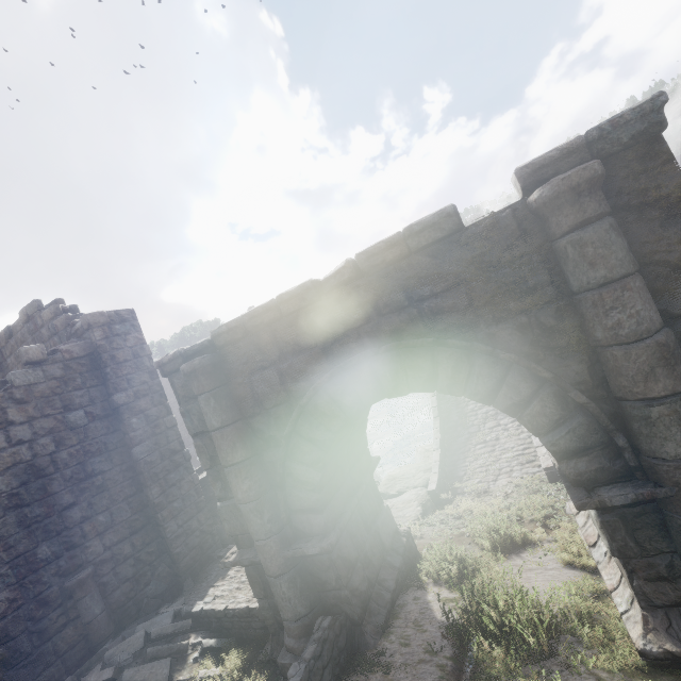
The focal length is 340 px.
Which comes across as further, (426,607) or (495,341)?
(426,607)

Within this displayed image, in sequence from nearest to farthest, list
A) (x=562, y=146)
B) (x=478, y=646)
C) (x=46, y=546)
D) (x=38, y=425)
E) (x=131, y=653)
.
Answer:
(x=562, y=146), (x=478, y=646), (x=131, y=653), (x=46, y=546), (x=38, y=425)

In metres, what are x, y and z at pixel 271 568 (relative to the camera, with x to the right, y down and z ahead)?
(-1.10, 3.64, 5.43)

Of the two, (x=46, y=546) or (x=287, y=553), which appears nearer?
(x=287, y=553)

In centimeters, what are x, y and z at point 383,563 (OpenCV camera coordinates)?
(85, 438, 670)

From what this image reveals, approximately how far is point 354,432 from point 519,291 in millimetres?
4154

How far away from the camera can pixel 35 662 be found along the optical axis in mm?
6281

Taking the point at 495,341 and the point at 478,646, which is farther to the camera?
the point at 478,646

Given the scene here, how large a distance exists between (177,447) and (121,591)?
10.7 ft

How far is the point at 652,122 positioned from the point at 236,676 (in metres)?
9.33

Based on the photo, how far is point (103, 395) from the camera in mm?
8742

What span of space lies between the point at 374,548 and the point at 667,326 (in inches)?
231

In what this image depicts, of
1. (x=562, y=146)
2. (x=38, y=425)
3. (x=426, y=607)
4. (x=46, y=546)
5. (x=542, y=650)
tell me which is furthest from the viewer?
(x=38, y=425)

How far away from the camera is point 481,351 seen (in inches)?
164

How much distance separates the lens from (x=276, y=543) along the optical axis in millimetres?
5445

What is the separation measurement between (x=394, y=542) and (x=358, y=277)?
590cm

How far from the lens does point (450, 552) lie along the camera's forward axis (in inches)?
273

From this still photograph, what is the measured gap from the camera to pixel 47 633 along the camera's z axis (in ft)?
21.4

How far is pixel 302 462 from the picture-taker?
538 cm

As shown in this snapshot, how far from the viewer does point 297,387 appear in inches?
208

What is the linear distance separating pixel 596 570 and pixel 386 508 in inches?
148

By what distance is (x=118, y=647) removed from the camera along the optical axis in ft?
21.5

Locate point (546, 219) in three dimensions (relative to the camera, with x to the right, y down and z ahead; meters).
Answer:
(2.28, -1.34, 3.77)
